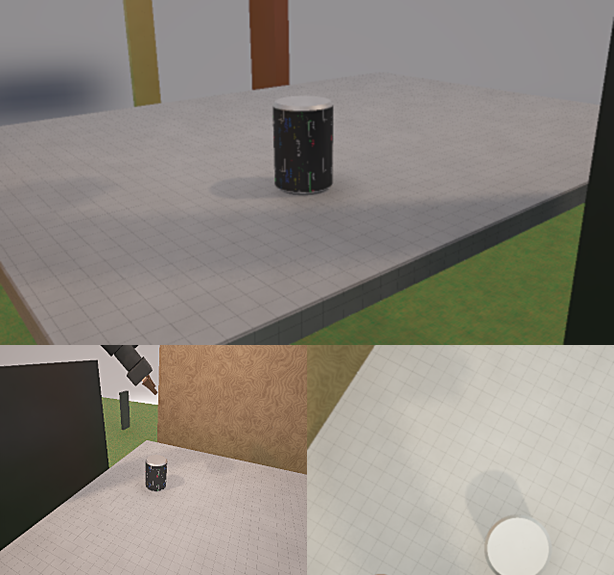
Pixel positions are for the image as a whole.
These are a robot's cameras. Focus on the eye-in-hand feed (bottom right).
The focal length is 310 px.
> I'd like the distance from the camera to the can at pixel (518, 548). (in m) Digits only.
0.322
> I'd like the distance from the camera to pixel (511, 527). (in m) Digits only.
0.329
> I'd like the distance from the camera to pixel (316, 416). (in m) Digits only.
0.741
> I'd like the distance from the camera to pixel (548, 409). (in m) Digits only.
0.471
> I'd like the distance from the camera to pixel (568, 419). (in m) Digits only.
0.462
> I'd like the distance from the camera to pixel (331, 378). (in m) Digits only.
0.730
